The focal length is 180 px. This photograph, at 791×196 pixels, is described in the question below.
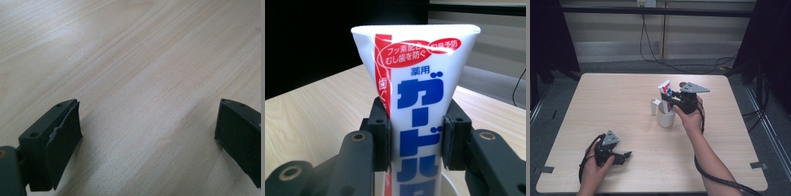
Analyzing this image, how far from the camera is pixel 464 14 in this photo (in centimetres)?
129.5

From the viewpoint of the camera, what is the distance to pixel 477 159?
0.064 metres

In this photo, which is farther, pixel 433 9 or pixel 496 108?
pixel 433 9

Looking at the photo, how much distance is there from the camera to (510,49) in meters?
1.191

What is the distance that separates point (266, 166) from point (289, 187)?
0.940ft

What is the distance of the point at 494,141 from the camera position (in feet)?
0.222

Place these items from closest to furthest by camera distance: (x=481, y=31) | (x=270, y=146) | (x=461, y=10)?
(x=270, y=146) → (x=461, y=10) → (x=481, y=31)

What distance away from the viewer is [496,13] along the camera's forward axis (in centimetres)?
84.1

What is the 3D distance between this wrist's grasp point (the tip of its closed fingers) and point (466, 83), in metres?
1.619

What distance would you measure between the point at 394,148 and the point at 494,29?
1.404 meters

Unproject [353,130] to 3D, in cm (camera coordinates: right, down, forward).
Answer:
(-7.6, 5.8, 32.2)

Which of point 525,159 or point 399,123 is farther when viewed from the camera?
point 525,159

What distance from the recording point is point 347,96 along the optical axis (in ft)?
1.396

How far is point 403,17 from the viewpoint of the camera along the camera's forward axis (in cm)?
109.5

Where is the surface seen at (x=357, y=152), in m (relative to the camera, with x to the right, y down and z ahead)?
(-0.013, 0.019, 0.061)

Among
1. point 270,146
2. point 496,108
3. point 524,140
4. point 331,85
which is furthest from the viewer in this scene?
point 331,85

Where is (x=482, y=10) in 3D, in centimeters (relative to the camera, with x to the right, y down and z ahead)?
(43.8, -43.8, 87.7)

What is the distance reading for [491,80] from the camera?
1399 mm

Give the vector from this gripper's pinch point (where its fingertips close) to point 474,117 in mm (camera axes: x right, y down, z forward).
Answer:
(137, 29, 215)

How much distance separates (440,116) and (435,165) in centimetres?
2.6

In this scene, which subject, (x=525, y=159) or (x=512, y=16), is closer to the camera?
(x=525, y=159)

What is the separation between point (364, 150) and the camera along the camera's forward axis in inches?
2.47

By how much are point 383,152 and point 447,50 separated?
2.03 inches

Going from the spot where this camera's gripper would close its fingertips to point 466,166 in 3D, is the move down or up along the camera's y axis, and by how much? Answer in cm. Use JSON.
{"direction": "down", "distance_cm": 2.3}

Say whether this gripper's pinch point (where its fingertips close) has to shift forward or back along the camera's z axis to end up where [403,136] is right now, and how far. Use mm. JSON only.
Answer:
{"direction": "back", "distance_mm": 30}

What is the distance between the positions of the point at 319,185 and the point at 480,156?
5.6 cm

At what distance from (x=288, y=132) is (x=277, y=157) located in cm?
6.0
